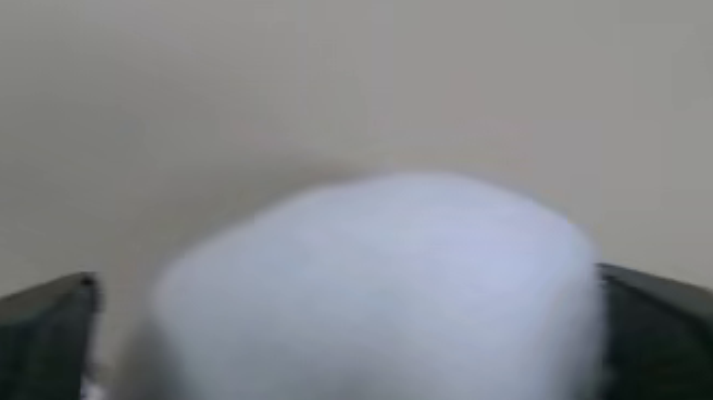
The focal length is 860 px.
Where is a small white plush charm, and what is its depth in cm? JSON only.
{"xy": [372, 355], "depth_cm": 8.6}
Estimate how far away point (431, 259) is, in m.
0.09
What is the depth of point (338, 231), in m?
0.09
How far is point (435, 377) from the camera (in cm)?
8.5
